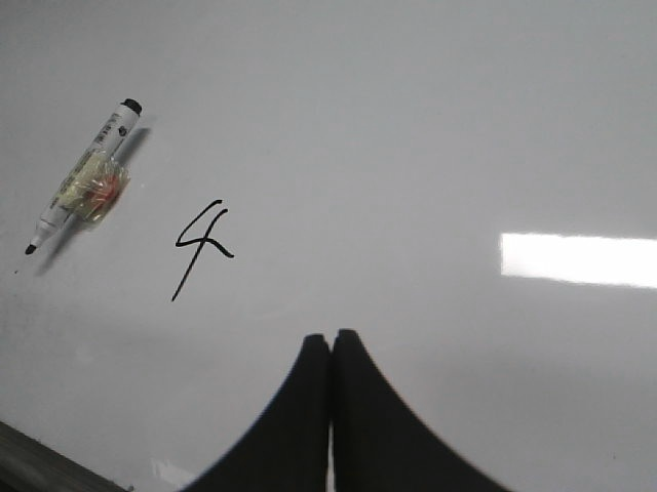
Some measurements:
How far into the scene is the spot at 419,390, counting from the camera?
About 8.7 inches.

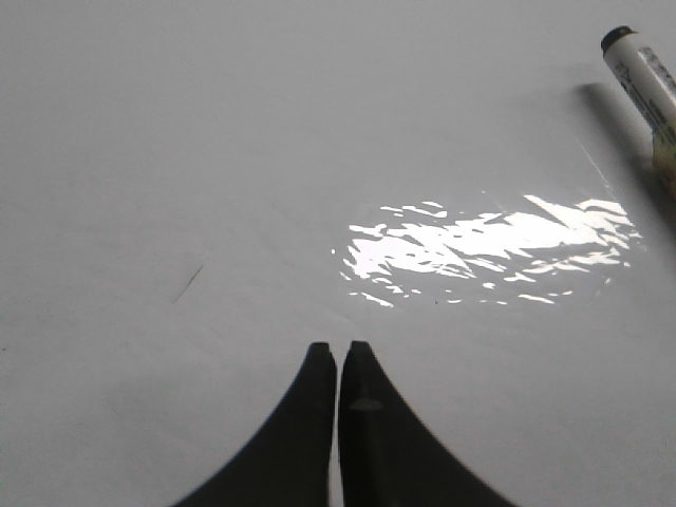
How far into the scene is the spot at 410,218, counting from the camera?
About 8.2 inches.

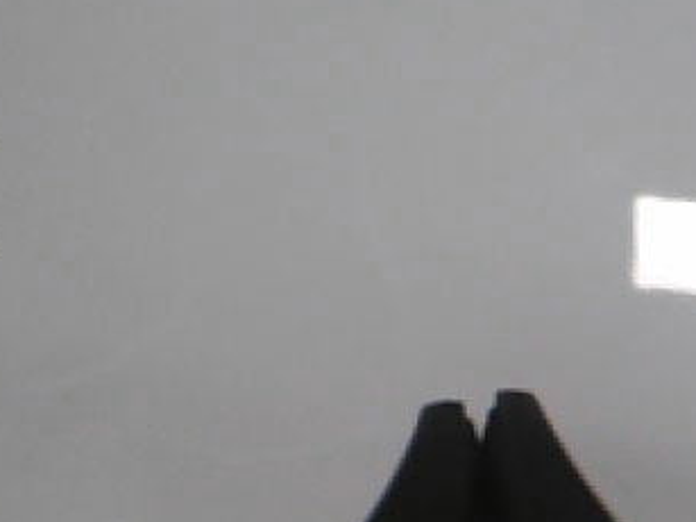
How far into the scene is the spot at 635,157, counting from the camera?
About 9.6 inches.

